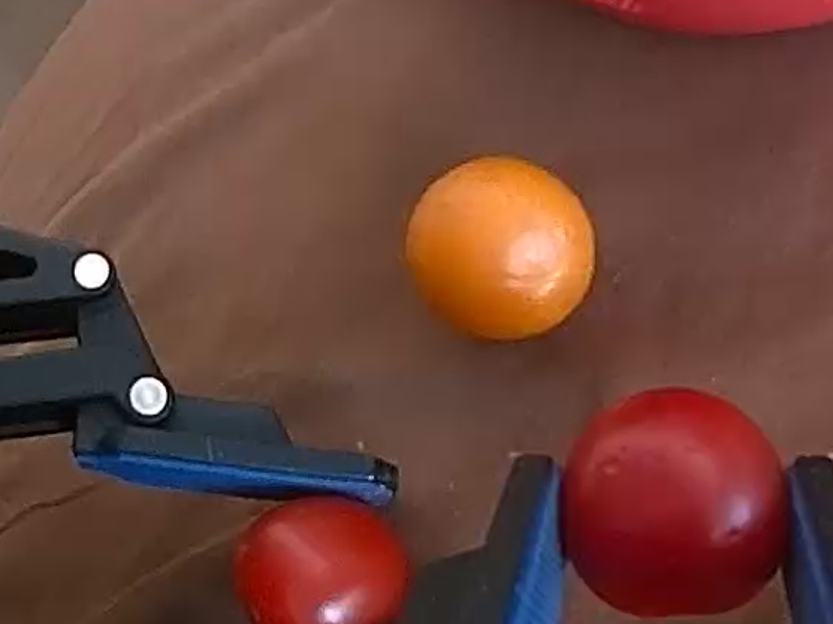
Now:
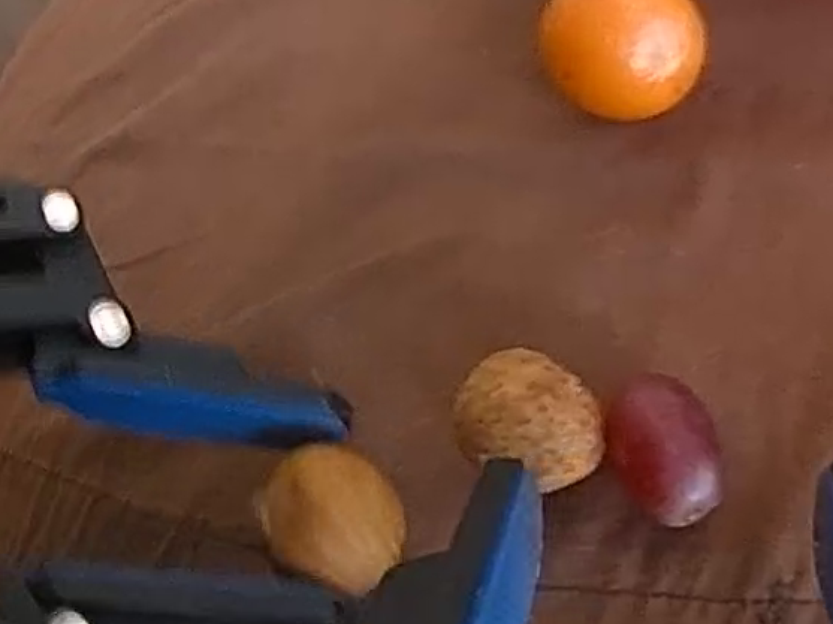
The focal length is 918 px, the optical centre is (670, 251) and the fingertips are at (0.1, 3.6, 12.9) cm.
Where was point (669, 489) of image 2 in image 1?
out of view
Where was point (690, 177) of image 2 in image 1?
[596, 399]
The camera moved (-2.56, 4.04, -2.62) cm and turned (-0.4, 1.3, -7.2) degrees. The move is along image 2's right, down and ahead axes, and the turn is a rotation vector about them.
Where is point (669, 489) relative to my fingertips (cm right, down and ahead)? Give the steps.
Same point in image 1: out of view, so can't triangulate
Estimated depth: about 14.5 cm
Right of the camera = (x - centre x) * depth / focal length = (669 - 670) * 14.5 / 918 = 0.0 cm
Down from the camera = (y - centre y) * depth / focal length = (489 - 251) * 14.5 / 918 = 3.8 cm
Offset = (right, down, depth) - fingertips = (0.0, 3.8, 14.5) - (0.1, 3.6, 12.9) = (-0.1, 0.2, 1.6) cm
Between the fingers? maybe
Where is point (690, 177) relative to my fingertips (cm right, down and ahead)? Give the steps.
Same point in image 1: (596, 399)
Lens distortion: small
Without the rotation = (596, 399) rotated by (0.4, -1.3, 7.2) degrees = (558, 381)
Shift in y = 381 - 177 = 204 px
Pixels from centre = 381 - 251 = 130 px
Depth = (focal length * move down - pixels from centre * move ahead) / shift = (918 * 4.04 - 130 * (-2.62)) / 204 = (3708.72 - (-340.6)) / 204 = 4049.32 / 204 = 19.8 cm
Right of the camera = (x - centre x) * depth / focal length = (690 - 670) * 19.8 / 918 = 0.4 cm
Down from the camera = (y - centre y) * depth / focal length = (177 - 251) * 19.8 / 918 = -1.6 cm
Offset = (right, down, depth) - fingertips = (0.4, -1.6, 19.8) - (0.1, 3.6, 12.9) = (0.3, -5.2, 6.9) cm
Between the fingers? no
